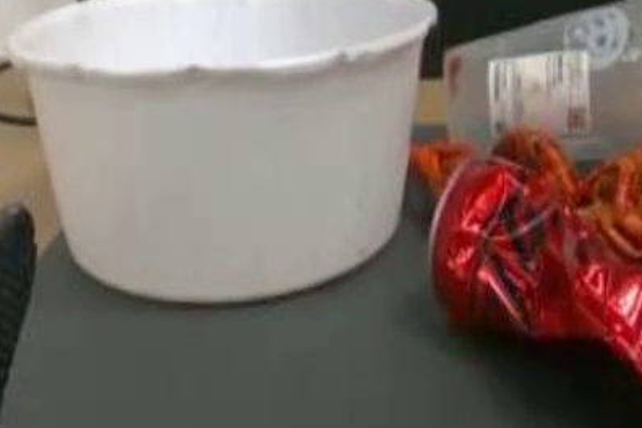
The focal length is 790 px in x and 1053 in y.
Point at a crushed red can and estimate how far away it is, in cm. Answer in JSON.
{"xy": [599, 305], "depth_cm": 25.6}
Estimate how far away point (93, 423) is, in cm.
29.2
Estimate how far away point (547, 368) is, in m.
0.307
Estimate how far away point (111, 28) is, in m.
0.500
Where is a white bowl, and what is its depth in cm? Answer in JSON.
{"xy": [227, 133], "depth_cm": 33.5}
